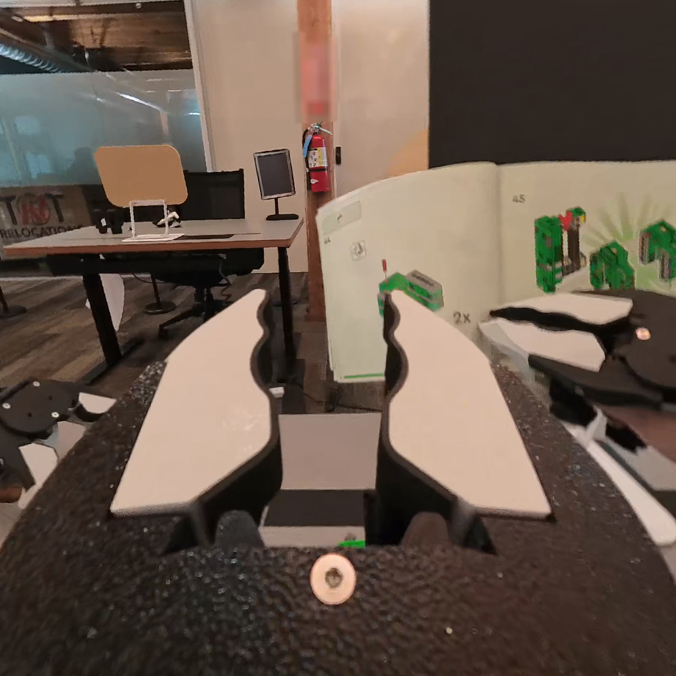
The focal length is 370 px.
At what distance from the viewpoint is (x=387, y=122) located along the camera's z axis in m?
3.273

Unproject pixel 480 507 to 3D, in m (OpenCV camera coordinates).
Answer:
(0.024, 0.028, 0.065)

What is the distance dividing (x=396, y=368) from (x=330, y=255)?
27.2 cm

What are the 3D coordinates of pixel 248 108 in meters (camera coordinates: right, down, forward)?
(-0.813, -2.068, 3.197)

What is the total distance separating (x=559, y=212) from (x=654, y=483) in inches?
13.20

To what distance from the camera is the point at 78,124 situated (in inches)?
130.04

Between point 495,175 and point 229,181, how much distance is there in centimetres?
241.0

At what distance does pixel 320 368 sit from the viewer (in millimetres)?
2029

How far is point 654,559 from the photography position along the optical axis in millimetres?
59

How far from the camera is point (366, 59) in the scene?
305.9cm

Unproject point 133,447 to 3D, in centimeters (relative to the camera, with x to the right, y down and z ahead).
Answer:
(-4.0, 2.1, 7.1)

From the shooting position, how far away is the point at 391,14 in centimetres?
292.8

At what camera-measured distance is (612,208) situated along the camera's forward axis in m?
0.332

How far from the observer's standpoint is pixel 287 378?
6.287 ft

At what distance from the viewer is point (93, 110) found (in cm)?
325.2

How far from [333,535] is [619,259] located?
0.373 metres
